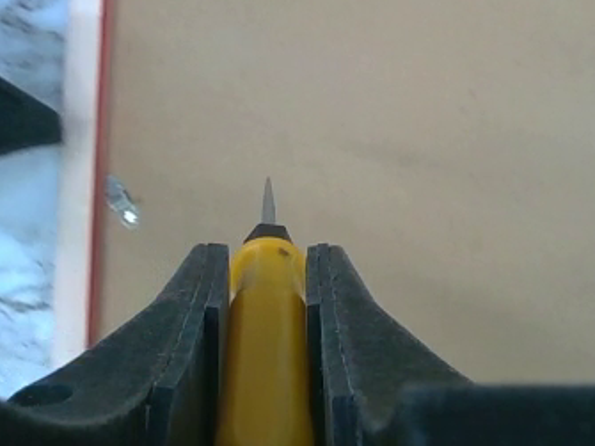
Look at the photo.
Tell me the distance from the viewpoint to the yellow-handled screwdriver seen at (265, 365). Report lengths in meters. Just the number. 0.111
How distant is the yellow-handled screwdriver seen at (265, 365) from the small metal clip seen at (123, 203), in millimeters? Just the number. 212
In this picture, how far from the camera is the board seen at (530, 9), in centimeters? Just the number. 26.7
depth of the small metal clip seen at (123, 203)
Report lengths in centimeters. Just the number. 30.8
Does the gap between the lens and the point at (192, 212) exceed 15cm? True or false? True
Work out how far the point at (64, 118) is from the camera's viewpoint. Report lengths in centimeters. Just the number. 31.2
